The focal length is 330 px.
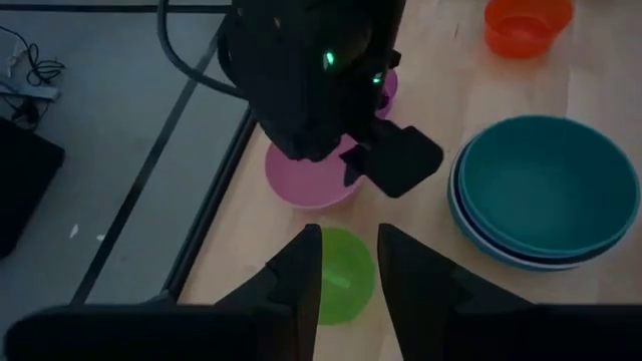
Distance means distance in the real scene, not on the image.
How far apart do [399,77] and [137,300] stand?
4.358ft

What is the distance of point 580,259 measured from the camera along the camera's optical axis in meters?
0.301

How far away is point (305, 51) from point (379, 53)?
0.087 metres

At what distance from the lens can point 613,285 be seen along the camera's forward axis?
1.207 ft

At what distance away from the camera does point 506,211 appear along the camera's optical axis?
0.383 m

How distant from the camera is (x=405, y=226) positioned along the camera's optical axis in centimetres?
45.1

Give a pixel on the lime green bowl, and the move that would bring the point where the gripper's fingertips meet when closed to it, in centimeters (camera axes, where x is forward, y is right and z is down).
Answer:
[341,281], offset (32.8, 1.4, 11.2)

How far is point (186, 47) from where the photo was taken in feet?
6.195

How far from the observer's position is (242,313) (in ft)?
0.115

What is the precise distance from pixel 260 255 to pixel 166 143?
136.5 cm

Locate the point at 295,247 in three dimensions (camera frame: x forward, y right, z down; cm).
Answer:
(8.6, -0.7, 1.7)

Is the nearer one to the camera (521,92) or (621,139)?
(621,139)

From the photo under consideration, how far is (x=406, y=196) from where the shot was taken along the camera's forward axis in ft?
1.539

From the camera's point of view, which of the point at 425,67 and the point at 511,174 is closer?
the point at 511,174

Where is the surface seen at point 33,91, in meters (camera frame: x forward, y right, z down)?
(1.987, -1.794, -0.570)

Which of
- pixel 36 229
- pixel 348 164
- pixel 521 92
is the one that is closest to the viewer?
pixel 348 164

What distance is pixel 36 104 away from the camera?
78.44 inches

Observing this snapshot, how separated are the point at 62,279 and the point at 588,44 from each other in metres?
1.927
